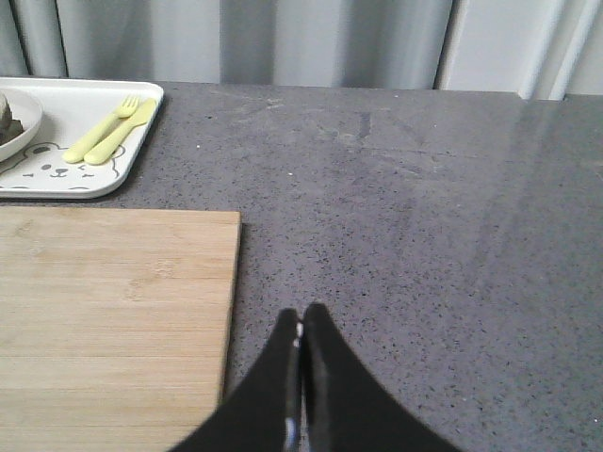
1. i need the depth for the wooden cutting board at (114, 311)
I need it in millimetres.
314 mm
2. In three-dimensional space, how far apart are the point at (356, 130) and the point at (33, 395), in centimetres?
44.3 cm
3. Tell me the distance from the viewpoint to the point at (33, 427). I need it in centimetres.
25.0 cm
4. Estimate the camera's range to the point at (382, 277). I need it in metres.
0.377 m
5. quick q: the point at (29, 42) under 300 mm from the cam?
No
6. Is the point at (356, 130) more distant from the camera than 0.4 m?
Yes
